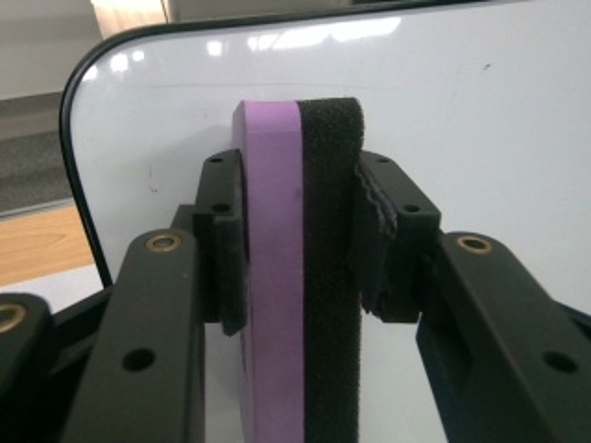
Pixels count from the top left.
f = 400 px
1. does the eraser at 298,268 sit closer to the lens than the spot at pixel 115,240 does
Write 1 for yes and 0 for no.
1
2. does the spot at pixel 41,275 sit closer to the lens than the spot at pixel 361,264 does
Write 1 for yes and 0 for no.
0
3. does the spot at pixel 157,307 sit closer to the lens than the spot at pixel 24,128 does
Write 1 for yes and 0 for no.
1
